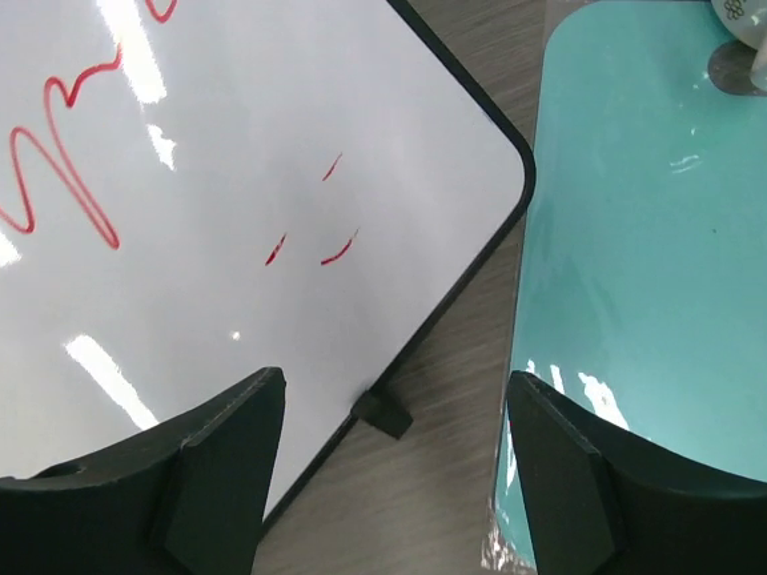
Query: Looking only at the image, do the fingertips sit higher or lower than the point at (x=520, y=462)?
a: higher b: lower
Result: a
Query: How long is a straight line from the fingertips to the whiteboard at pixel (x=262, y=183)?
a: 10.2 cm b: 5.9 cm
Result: a
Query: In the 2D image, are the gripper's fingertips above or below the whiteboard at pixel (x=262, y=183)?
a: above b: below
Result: b
